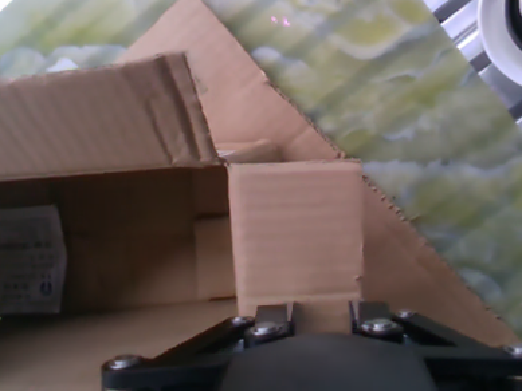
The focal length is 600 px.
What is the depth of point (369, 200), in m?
0.395
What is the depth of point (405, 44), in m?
0.393
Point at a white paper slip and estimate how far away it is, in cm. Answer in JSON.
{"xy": [22, 230], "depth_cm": 39.6}
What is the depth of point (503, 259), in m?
0.395
